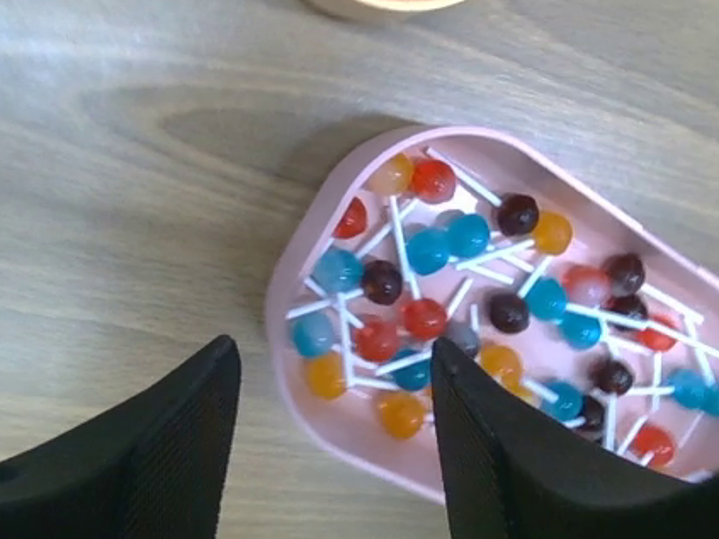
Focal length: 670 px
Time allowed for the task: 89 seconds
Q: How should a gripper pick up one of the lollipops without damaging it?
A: Grasp it gently by its stick and lift slowly so the candy doesn't crack or drag others along.
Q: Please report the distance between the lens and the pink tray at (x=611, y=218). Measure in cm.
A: Estimated at 21.5 centimetres.
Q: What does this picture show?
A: A pink tray of colourful lollipops sits on a wooden surface, with two dark gripper fingers reaching in from the bottom of the view.
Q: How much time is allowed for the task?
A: The task is allowed 89 seconds.
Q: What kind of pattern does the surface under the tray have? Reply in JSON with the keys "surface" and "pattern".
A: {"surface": "tabletop", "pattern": "wood grain"}
